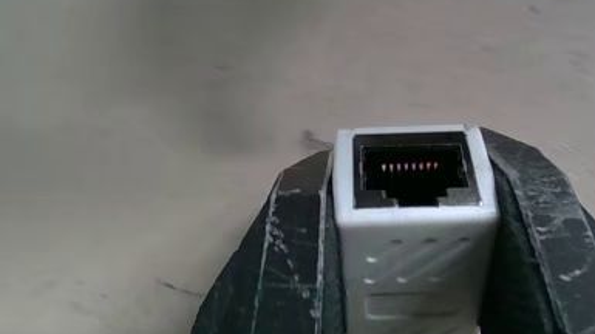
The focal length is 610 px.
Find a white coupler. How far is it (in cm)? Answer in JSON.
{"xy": [411, 238], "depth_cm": 7.3}
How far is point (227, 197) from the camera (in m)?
0.105
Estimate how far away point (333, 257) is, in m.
0.069
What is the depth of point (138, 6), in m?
0.137
